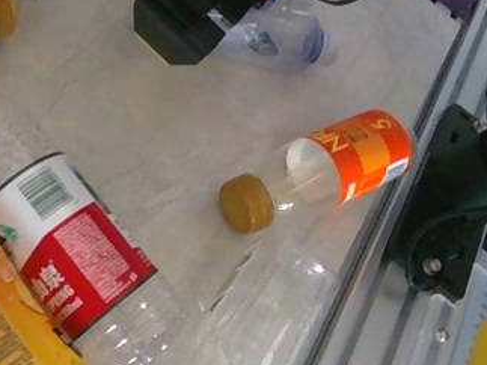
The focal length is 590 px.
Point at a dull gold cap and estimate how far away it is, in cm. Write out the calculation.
Location: (246, 207)
Edges: (233, 178), (259, 229)
Apparent span = √((259 − 233)² + (229 − 178)²) = 57 px
Actual span ≈ 3.9 cm
Depth = focal length × actual span / apparent span = 590 × 3.9 / 57 = 40.4 cm
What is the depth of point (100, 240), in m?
0.324
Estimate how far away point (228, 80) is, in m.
0.500
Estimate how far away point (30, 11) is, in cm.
46.4
